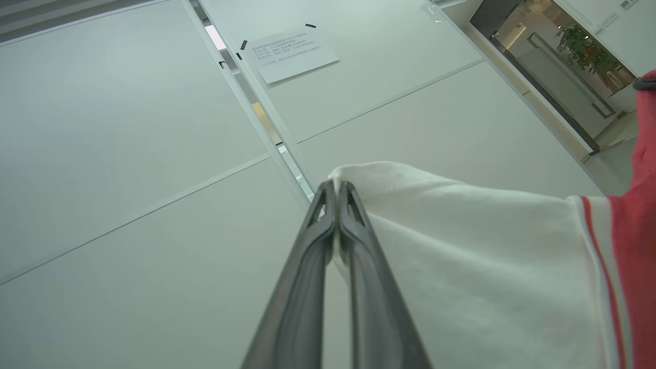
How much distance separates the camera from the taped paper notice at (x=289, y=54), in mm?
It's roughly 734 mm from the lens.
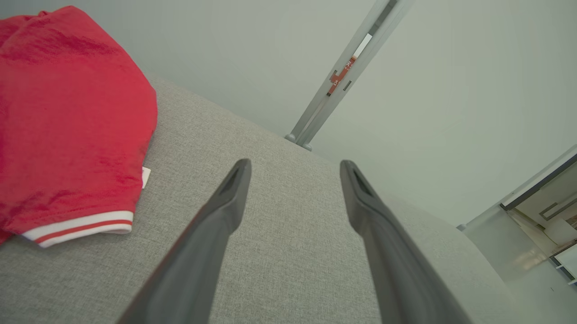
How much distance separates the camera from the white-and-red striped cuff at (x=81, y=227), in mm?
It's roughly 154 mm from the lens.
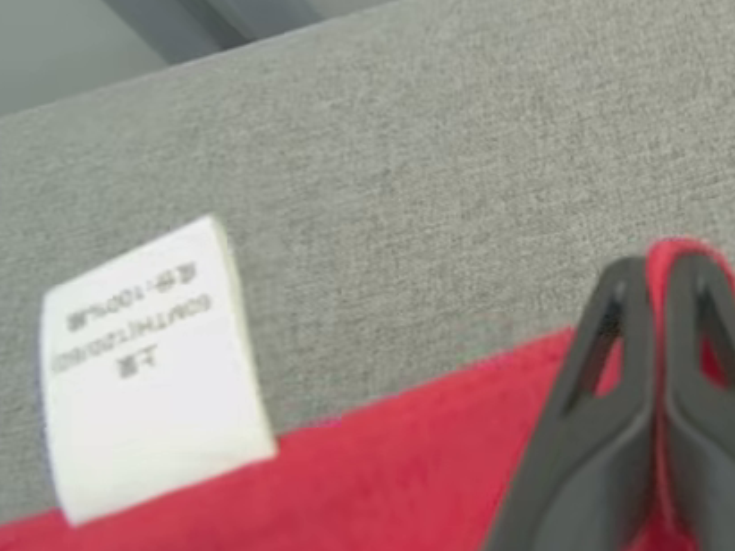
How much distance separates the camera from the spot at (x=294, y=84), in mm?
It's roughly 237 mm from the lens.
